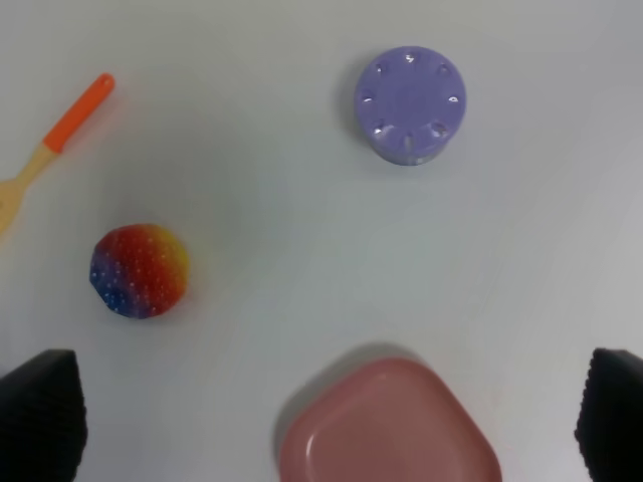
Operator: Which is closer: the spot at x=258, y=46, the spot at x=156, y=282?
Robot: the spot at x=156, y=282
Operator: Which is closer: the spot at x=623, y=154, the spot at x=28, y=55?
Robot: the spot at x=623, y=154
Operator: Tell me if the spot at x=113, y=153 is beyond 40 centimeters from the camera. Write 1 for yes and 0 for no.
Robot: 1
